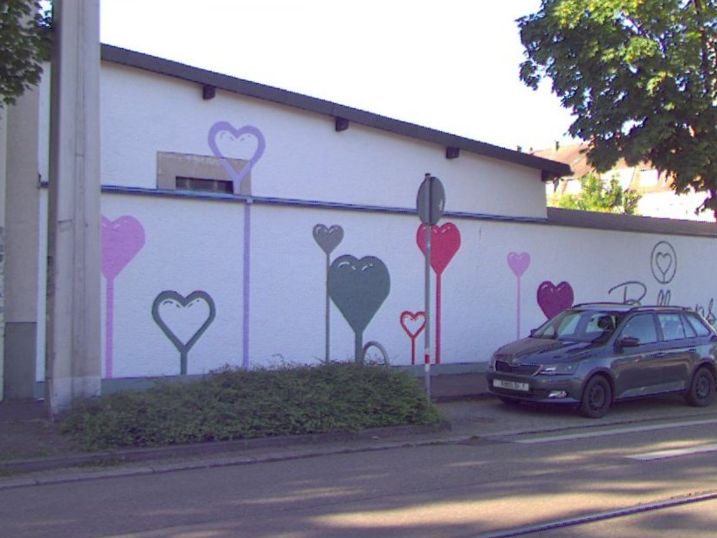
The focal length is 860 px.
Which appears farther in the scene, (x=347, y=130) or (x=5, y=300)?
(x=347, y=130)

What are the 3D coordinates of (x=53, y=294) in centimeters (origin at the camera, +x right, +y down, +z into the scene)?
(-334, 27, 910)

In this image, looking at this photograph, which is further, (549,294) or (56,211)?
(549,294)

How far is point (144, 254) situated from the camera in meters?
12.2

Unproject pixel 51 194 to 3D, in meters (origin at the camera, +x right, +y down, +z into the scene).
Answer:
(-3.35, -0.79, 9.07)

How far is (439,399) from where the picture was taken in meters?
13.0

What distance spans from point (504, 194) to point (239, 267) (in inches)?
247

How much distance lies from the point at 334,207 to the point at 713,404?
6402 mm

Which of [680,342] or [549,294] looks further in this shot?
[549,294]

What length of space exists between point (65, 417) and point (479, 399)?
21.0ft

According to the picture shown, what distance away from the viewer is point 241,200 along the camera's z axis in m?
13.1

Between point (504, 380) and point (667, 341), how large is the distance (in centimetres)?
261

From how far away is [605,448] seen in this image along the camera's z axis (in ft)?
29.6

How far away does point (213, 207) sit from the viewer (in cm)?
1283

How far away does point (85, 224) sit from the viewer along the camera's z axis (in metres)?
9.32

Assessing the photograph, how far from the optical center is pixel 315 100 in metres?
14.1

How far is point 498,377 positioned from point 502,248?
4.57m

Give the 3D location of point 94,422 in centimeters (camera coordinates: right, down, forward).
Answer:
(-269, 150, 848)

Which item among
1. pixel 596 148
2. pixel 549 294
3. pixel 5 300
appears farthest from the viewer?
pixel 549 294

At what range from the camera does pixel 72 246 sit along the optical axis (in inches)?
365

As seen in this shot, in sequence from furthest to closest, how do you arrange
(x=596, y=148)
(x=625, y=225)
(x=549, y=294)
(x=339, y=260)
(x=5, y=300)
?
(x=625, y=225), (x=549, y=294), (x=596, y=148), (x=339, y=260), (x=5, y=300)

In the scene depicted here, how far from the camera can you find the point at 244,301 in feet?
43.2

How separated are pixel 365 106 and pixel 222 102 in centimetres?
266
